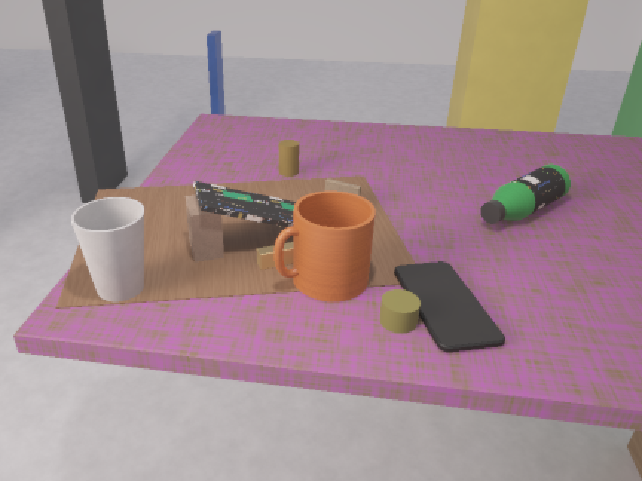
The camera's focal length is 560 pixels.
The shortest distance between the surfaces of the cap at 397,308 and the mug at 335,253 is 3.6 centimeters.
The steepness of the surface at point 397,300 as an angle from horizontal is 0°.
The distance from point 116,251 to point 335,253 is 23.2 centimeters.
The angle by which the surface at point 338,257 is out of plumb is 0°.
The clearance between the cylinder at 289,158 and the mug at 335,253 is 24.7 centimeters.
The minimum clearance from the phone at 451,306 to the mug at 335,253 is 3.4 centimeters.
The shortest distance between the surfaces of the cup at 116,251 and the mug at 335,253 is 14.5 centimeters.
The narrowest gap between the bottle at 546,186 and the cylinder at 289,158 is 29.7 centimeters.
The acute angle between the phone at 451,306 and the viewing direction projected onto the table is 15°.
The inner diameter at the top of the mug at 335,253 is 8.1 centimeters.
